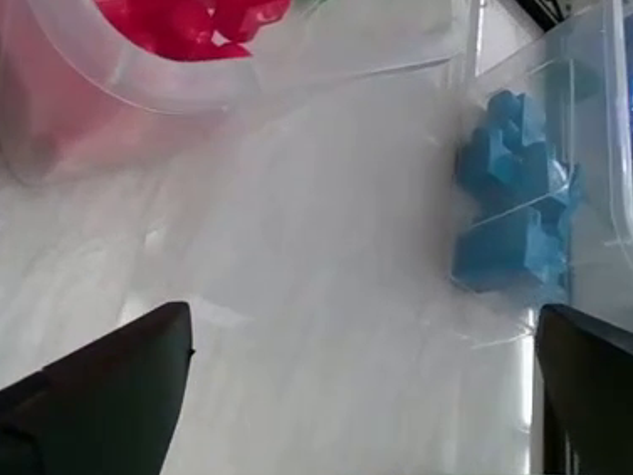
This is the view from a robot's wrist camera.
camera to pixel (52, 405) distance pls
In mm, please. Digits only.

63

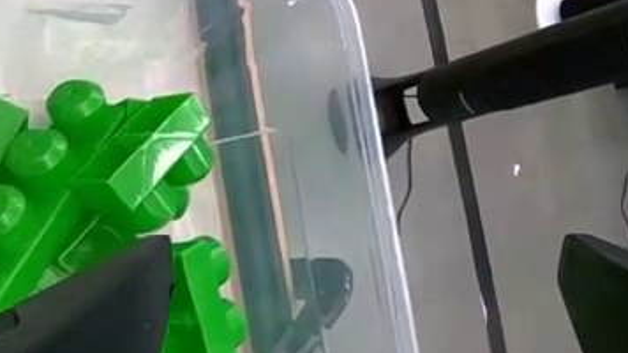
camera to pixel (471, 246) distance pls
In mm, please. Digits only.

1751

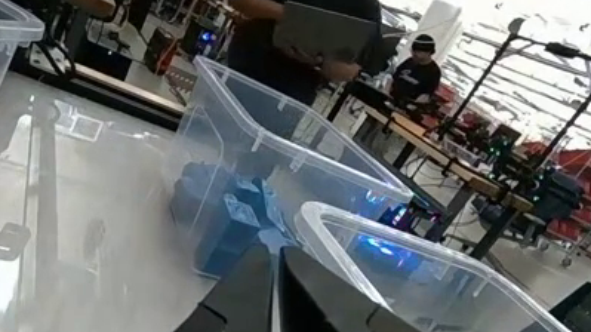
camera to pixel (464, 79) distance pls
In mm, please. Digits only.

4768

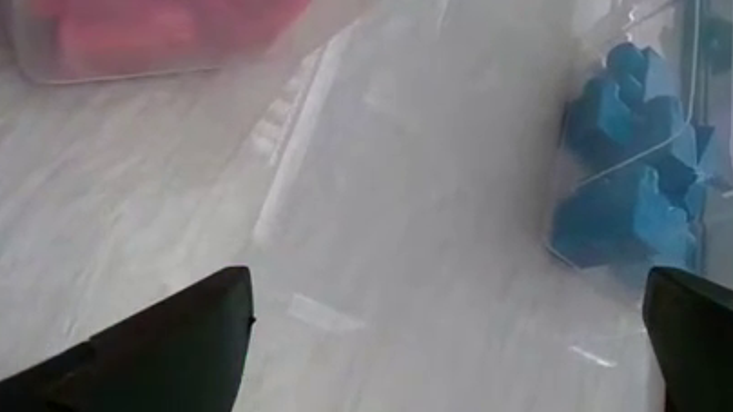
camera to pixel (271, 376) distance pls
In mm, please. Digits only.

272

